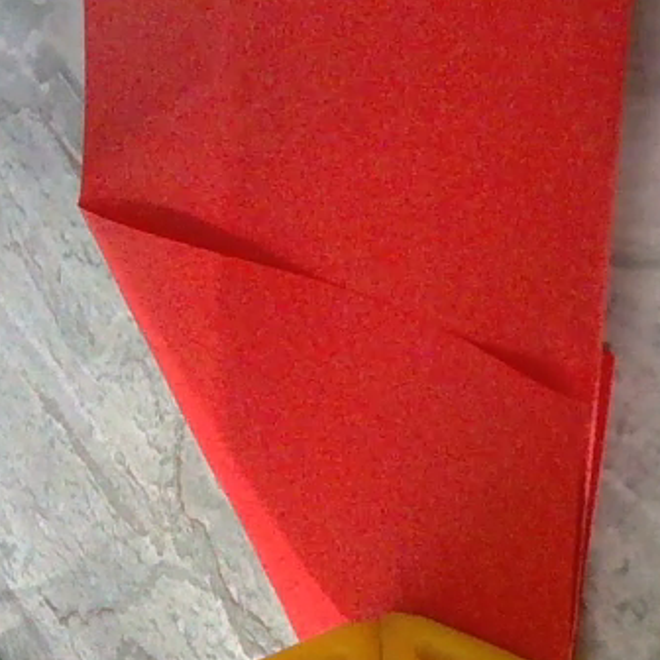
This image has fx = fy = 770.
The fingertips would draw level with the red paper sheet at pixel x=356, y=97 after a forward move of 15 mm.
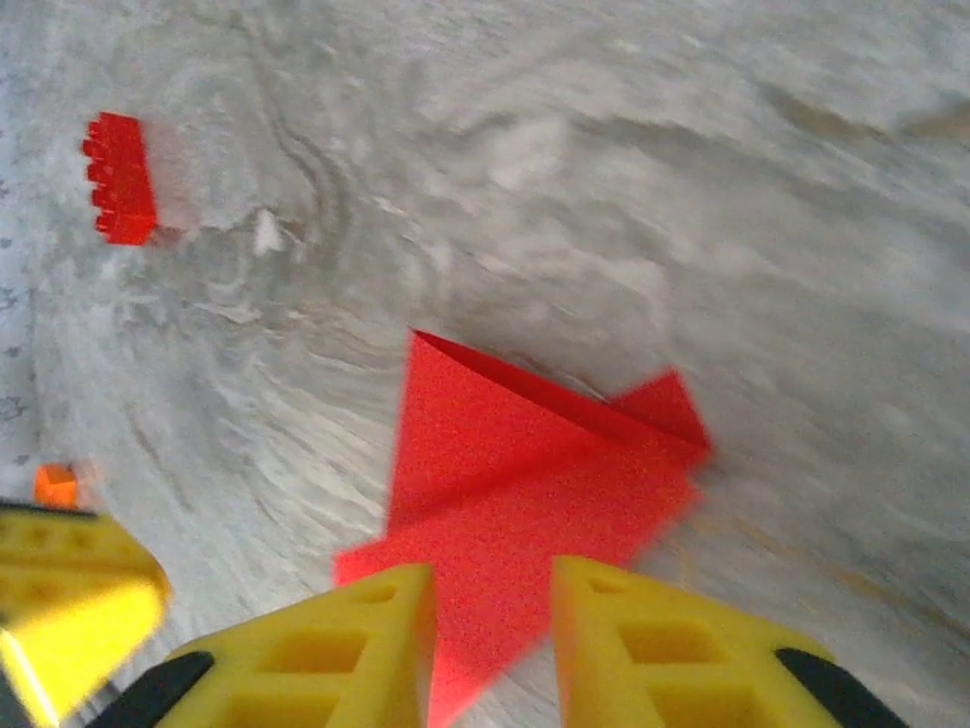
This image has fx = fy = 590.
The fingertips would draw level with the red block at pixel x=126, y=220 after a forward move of 246 mm.
